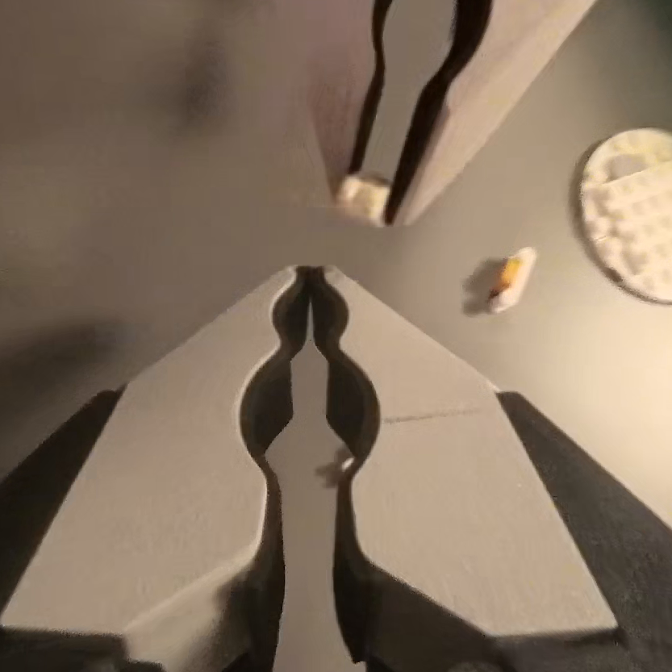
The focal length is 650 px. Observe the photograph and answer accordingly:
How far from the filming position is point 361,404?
10.1 centimetres

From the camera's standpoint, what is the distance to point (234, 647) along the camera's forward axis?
7.6 cm

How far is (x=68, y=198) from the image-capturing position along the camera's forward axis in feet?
0.571

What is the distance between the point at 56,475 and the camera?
0.268 ft

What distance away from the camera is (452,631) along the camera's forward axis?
0.218ft

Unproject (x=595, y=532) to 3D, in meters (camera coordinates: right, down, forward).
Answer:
(0.029, 0.023, 0.076)

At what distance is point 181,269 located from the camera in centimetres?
17.8

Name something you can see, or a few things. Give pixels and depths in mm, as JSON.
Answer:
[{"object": "white round studded plate", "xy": [661, 217], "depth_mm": 223}]

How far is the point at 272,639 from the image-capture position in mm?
160

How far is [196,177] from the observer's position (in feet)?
0.611
